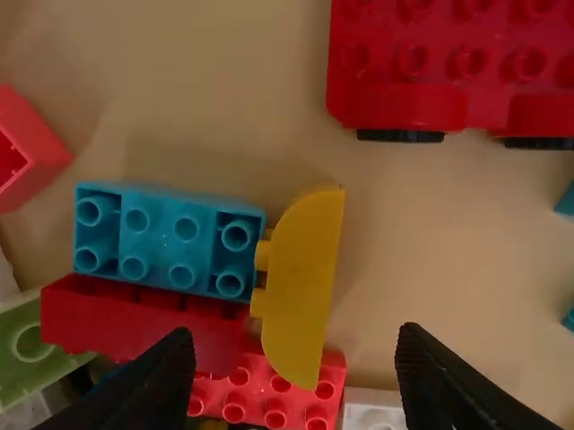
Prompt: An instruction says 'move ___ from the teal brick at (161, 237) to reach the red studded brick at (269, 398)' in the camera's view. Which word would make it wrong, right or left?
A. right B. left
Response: B

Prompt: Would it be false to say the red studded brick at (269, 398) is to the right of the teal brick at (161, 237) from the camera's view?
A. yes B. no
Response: B

